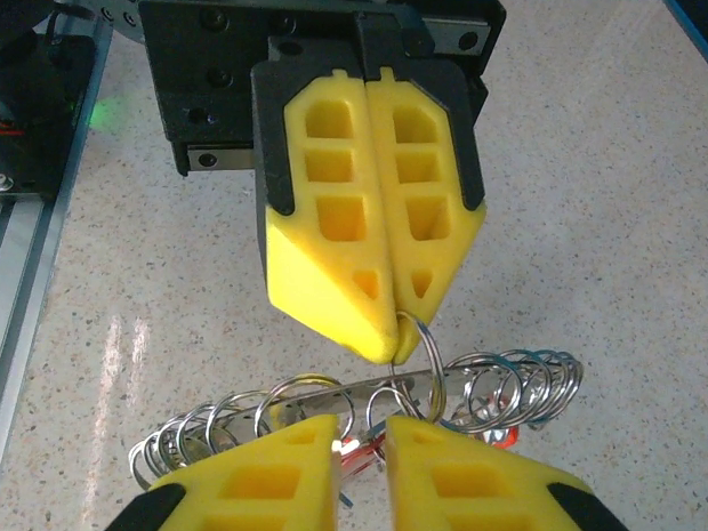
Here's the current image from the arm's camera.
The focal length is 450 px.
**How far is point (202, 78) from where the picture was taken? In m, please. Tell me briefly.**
The range from the camera to point (202, 78) is 0.12 m.

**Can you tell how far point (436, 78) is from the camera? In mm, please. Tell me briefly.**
In this image, the depth of point (436, 78) is roughly 111 mm.

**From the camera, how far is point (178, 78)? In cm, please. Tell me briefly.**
Point (178, 78) sits 12 cm from the camera.

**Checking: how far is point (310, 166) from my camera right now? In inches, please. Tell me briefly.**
The range from the camera to point (310, 166) is 4 in.

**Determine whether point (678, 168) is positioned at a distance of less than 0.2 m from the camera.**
No

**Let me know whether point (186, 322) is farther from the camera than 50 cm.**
No

